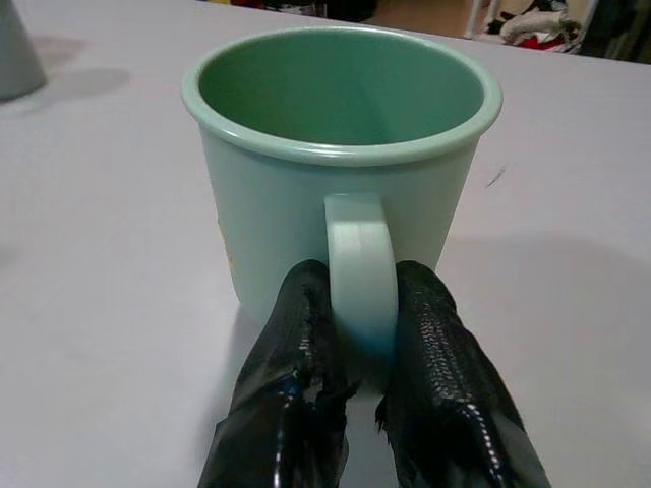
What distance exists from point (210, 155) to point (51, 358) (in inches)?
4.71

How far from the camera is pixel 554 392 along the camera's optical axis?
0.150 m

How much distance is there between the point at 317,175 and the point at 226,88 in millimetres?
60

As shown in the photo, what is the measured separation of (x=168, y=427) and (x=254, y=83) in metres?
0.116

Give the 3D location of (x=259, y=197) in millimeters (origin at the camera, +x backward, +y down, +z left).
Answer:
(-94, -9, 15)

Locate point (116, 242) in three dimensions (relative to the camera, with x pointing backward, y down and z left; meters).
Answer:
(-0.203, 0.002, 0.103)

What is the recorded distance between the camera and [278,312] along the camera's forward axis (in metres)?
0.068

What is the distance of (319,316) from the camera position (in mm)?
66

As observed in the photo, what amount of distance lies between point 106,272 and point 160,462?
0.310 feet

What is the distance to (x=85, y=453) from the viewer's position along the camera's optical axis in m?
0.132

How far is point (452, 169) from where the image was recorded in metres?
0.094

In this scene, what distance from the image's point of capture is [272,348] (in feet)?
0.206

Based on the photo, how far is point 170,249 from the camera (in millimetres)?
197

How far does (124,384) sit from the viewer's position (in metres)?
0.148

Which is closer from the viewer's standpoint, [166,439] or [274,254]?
[274,254]

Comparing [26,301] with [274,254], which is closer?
[274,254]

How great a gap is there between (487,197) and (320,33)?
139mm

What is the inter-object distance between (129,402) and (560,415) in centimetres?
15.1

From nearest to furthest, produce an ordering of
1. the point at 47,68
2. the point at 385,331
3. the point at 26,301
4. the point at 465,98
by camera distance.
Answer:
the point at 385,331 < the point at 465,98 < the point at 26,301 < the point at 47,68

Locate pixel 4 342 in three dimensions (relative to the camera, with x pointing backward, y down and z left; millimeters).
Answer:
(-165, 41, 129)

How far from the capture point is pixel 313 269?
74 mm

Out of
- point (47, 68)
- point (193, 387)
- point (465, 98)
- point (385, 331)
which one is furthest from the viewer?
point (47, 68)

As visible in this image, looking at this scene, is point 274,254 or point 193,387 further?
point 193,387
